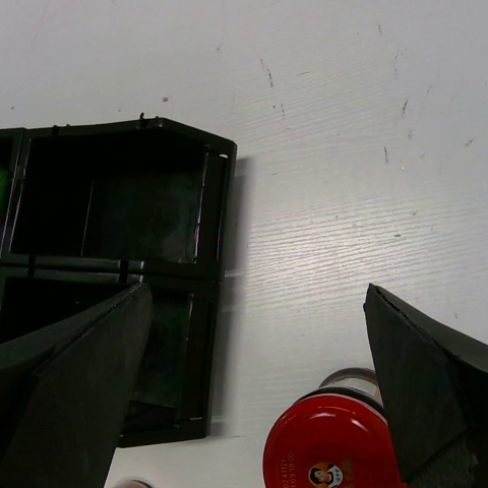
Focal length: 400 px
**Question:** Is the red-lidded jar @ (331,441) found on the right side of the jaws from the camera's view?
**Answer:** Yes

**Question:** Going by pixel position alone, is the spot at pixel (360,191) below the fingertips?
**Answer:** No

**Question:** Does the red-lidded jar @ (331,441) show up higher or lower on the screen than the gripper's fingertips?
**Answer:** Lower

